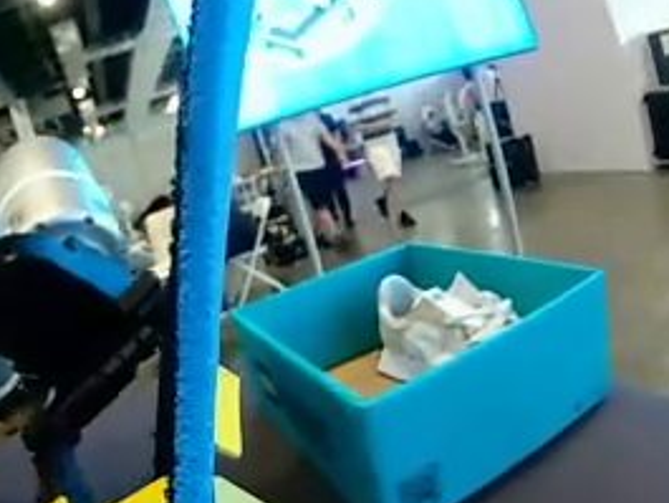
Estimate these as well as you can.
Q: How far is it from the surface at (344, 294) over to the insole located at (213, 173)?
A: My estimate is 0.71 meters.
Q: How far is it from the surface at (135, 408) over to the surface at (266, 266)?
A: My estimate is 4.09 meters.
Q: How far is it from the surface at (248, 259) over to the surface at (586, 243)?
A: My estimate is 2.56 meters.
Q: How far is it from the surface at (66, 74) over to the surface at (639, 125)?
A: My estimate is 6.98 meters.
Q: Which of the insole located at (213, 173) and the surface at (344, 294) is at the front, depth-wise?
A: The insole located at (213, 173).
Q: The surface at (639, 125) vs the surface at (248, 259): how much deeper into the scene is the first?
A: The surface at (639, 125) sits 0.77 meters further back.
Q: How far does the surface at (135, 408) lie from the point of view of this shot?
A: Estimated at 0.80 meters.
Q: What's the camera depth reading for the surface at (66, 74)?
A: About 6.18 meters from the camera.
